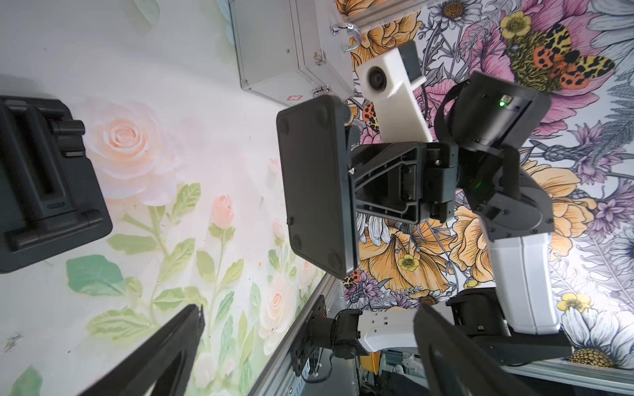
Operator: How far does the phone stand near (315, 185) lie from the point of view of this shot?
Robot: It's about 0.156 metres away.
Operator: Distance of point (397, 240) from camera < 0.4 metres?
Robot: no
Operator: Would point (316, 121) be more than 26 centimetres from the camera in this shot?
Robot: no
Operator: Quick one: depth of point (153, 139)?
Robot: 0.261 metres.
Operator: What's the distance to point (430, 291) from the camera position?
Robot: Somewhere near 0.762 metres.
